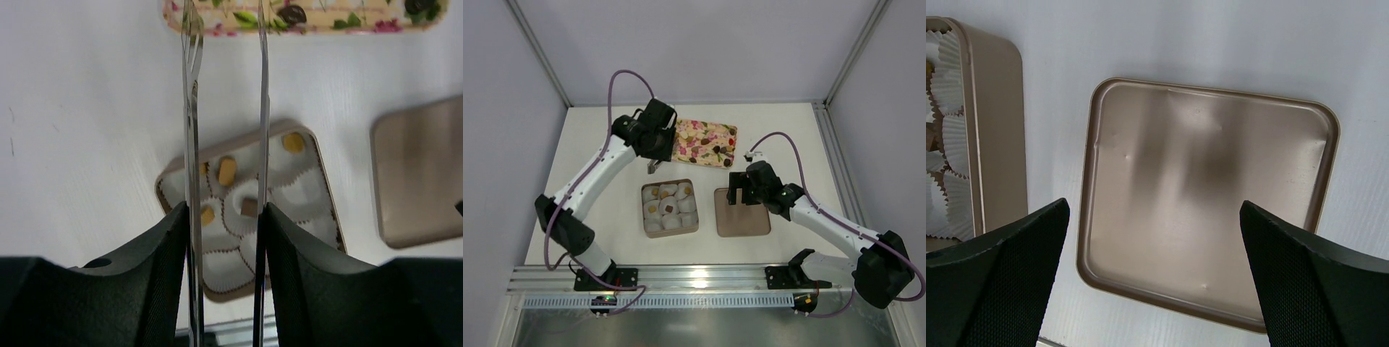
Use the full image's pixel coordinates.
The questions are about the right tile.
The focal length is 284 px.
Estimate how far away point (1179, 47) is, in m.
0.216
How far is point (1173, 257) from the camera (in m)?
0.244
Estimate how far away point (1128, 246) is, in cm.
25.2
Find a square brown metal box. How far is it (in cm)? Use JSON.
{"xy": [995, 130], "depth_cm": 22.3}
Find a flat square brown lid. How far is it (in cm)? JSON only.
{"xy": [1208, 195], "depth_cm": 22.8}
